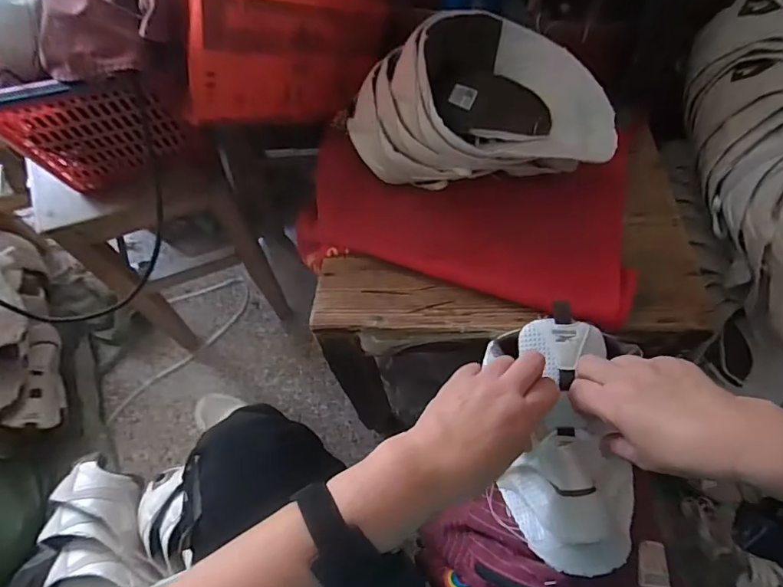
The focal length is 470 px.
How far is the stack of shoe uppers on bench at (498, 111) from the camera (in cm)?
50.0
